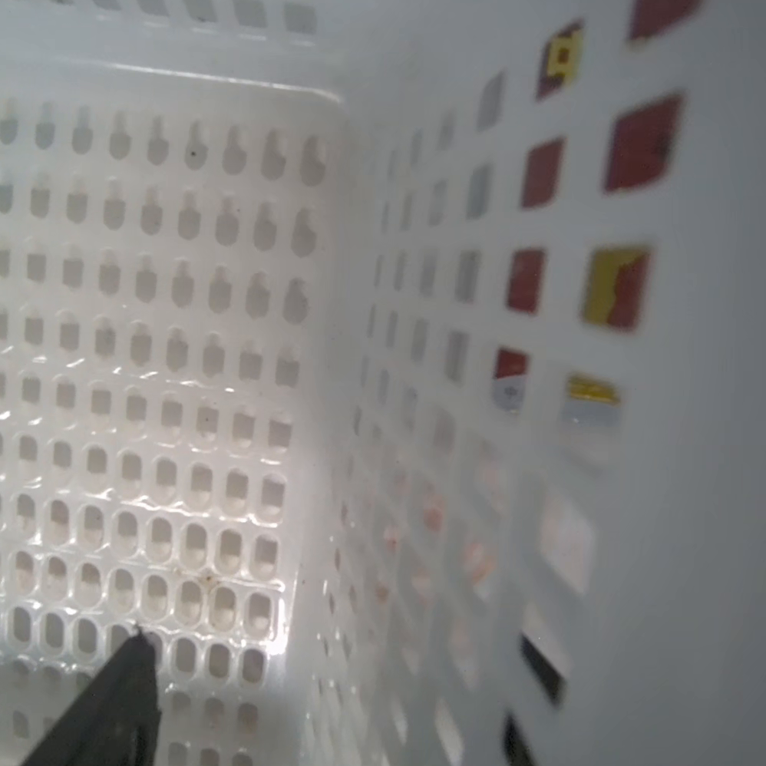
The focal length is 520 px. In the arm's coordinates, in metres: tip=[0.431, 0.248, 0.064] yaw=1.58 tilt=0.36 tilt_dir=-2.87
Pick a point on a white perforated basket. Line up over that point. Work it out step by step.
White perforated basket: pixel (318, 387)
Spot straight below the gripper: (324, 547)
Gap right in the image ≈ -0.003 m
Gap up in the image ≈ 0.039 m
Image right, in the arm's axes = (cos(yaw), sin(yaw)) = (cos(1.58), sin(1.58)) = (-0.009, 1.000)
Image up, in the arm's axes = (-sin(yaw), cos(yaw)) = (-1.000, -0.009)
Move = gap right × image right + gap up × image up = -0.003 × (-0.009, 1.000) + 0.039 × (-1.000, -0.009) = (-0.039, -0.003) m
New position = tip + move = (0.431, 0.248) + (-0.039, -0.003) = (0.392, 0.245) m
Distance to move = √((-0.039)² + (-0.003)²) = 0.039 m
Lined up already (within 0.02 m)? 0.039 ≥ 0.02, so no
